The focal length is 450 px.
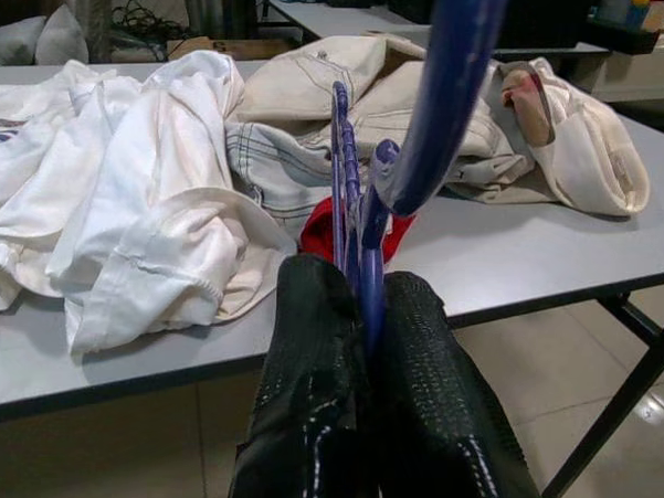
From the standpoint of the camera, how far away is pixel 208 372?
280 mm

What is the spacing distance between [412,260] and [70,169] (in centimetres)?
27.4

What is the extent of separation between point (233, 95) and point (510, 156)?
0.887ft

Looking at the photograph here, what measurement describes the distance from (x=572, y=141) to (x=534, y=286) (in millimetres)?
171

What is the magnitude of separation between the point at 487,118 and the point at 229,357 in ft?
1.085

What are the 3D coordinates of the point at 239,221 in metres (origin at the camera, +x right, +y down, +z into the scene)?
(-0.068, -0.020, 0.326)

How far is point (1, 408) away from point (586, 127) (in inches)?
20.88

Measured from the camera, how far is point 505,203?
0.465 m

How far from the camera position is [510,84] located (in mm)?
430

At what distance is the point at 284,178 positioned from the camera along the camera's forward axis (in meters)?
0.354

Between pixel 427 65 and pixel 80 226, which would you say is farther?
pixel 80 226

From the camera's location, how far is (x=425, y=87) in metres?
0.050

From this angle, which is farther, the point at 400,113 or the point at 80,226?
the point at 400,113

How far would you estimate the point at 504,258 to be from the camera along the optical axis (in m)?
0.391

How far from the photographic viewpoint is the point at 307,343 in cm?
6.6

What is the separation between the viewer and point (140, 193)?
26.7 cm

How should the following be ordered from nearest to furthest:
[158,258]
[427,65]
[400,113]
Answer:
[427,65] → [158,258] → [400,113]

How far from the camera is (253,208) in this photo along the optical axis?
1.060 ft

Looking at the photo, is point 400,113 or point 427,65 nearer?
point 427,65

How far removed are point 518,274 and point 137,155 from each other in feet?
1.009

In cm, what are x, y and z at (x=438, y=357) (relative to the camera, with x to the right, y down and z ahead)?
(1.5, 1.5, 6.4)

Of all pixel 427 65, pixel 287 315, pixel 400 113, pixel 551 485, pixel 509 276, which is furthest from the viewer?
pixel 551 485

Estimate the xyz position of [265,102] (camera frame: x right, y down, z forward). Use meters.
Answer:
(-0.065, -0.143, 0.432)
